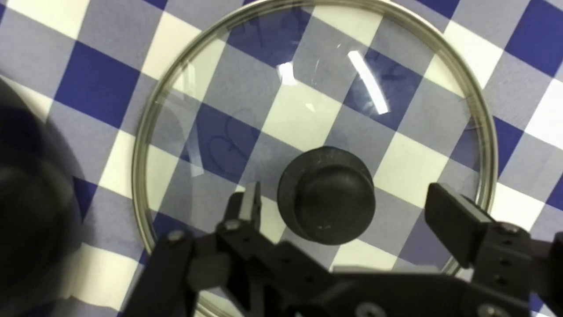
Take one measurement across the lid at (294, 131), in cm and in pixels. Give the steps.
Physical size ≈ 25.1 cm
Endpoints: (141, 125), (495, 139)
Apparent size = √((495 - 141)² + (139 - 125)²) = 354 px
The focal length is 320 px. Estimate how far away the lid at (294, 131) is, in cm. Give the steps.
Distance = focal length · physical size / apparent size = 320 · 25.1 / 354 = 22.7 cm
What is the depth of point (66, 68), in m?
0.212
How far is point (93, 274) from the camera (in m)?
0.236
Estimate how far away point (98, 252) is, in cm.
23.4
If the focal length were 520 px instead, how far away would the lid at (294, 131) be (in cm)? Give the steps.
Distance = focal length · physical size / apparent size = 520 · 25.1 / 354 = 36.9 cm
